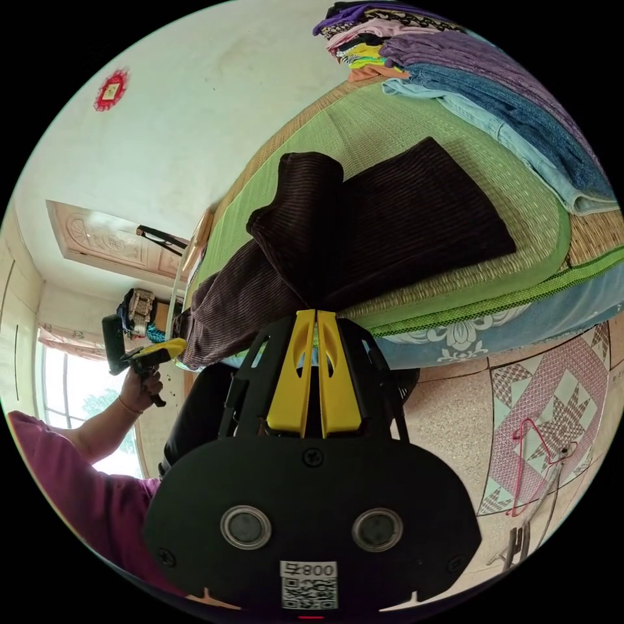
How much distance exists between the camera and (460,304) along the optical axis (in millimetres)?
169

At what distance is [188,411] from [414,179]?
2.747 feet

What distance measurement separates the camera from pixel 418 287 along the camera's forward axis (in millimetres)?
203

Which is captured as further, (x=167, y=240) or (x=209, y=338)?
(x=167, y=240)

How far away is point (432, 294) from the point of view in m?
0.192

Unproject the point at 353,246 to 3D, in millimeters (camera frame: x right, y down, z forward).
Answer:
(60, -107, 260)

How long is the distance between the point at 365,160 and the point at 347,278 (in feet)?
0.933

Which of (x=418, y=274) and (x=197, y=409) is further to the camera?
(x=197, y=409)

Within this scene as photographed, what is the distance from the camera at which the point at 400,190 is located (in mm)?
216

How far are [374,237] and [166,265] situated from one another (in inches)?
111.36

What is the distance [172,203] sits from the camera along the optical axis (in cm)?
109.1

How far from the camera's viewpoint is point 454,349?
20.1 cm

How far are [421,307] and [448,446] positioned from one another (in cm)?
92.0

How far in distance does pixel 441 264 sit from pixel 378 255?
8.5 centimetres

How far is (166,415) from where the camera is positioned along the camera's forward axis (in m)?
2.721

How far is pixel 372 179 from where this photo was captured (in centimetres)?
25.0

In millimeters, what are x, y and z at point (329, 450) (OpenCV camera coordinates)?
(5, 41, 48)

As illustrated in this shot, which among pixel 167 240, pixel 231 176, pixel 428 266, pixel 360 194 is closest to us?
pixel 428 266

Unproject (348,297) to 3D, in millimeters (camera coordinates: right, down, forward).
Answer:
(50, -30, 262)

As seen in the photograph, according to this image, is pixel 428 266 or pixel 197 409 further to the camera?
pixel 197 409

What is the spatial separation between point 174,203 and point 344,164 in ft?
5.246

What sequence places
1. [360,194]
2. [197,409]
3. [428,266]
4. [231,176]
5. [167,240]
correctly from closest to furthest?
[428,266], [360,194], [197,409], [231,176], [167,240]

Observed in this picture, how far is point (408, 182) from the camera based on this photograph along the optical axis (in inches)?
8.15
